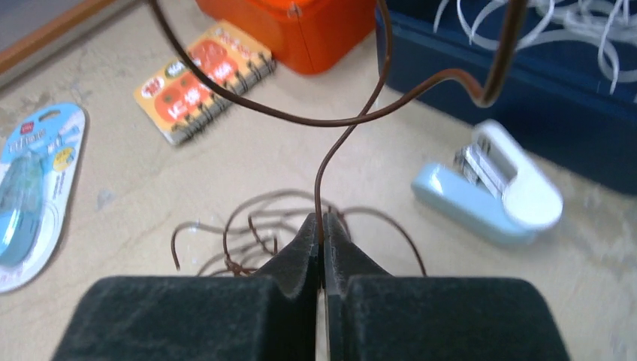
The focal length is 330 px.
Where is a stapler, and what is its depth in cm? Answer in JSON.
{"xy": [500, 199], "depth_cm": 16.1}
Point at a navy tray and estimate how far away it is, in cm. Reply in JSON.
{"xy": [572, 123], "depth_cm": 15.9}
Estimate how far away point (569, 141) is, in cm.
16.7
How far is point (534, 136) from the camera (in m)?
0.180
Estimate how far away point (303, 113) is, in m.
0.241
